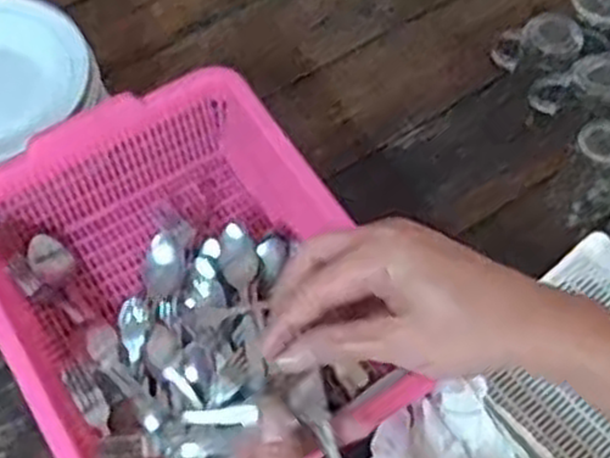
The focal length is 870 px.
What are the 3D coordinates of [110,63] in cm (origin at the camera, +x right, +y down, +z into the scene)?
(-23.3, -19.7, 105.5)

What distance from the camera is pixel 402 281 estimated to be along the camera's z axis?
0.433 m

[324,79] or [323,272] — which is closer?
[323,272]

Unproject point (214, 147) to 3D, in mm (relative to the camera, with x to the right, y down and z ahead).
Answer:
(-92, -83, 900)

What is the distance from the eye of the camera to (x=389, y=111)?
101.0 cm

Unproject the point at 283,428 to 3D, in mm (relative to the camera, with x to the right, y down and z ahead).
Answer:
(-12, 108, 473)

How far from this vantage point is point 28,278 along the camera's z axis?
2.829ft

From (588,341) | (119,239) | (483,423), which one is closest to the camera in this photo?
(588,341)

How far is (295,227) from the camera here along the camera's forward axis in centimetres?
85.1

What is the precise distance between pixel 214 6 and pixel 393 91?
0.250 m

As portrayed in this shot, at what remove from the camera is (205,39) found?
1.062 metres

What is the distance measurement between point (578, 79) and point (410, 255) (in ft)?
1.852

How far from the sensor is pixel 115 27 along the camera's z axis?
1.077 meters

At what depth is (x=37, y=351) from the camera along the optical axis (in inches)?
29.87

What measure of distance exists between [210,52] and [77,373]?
1.481ft

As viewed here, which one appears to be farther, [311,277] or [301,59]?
[301,59]

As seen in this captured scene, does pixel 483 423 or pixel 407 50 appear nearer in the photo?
pixel 483 423

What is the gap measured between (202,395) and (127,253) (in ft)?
0.650

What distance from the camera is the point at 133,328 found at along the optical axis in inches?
31.06

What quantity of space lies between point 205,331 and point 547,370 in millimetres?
425

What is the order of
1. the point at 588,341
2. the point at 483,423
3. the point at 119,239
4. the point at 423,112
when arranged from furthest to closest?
the point at 423,112 > the point at 119,239 > the point at 483,423 > the point at 588,341

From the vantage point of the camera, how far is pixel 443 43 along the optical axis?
41.60 inches

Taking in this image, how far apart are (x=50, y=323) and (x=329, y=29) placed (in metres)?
0.486
